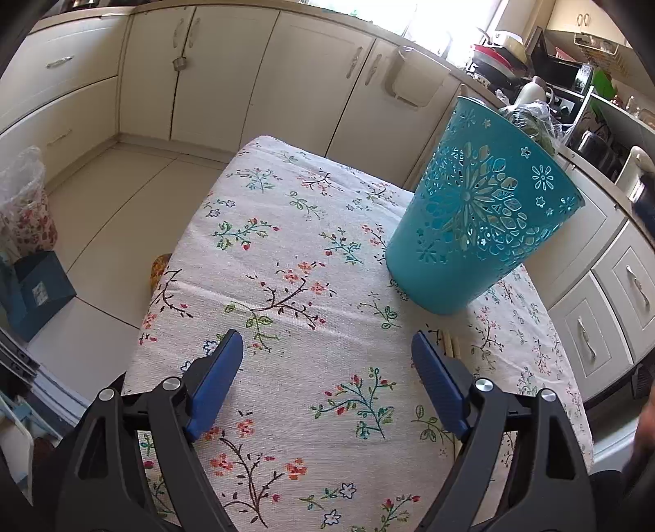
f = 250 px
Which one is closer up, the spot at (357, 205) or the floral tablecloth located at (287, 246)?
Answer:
the floral tablecloth located at (287, 246)
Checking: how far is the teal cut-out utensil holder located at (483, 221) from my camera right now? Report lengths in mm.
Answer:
139mm
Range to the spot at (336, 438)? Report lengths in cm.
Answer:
11.0cm
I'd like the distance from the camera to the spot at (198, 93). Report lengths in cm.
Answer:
77.0cm
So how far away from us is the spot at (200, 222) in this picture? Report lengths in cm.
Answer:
17.6cm
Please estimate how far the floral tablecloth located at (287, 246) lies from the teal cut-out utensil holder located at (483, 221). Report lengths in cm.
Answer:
14.4cm
